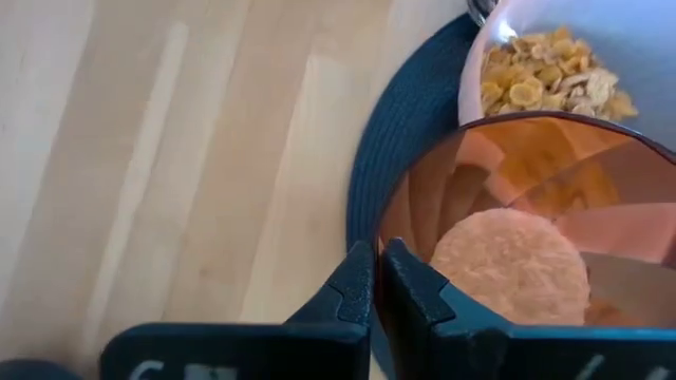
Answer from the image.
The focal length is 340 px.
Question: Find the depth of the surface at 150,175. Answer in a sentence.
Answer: I'd say 0.221 m.

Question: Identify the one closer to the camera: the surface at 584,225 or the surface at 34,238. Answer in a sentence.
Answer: It's the surface at 584,225.

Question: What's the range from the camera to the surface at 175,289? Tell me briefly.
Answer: Around 0.220 m.

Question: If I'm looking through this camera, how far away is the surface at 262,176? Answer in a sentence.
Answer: The depth is 0.229 m.

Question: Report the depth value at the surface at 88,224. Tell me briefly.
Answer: Maybe 0.215 m.

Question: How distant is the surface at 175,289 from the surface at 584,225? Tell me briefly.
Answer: 0.224 m

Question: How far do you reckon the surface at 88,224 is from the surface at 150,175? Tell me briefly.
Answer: Somewhere around 0.049 m.

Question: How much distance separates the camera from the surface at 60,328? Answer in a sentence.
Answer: It's roughly 0.211 m from the lens.

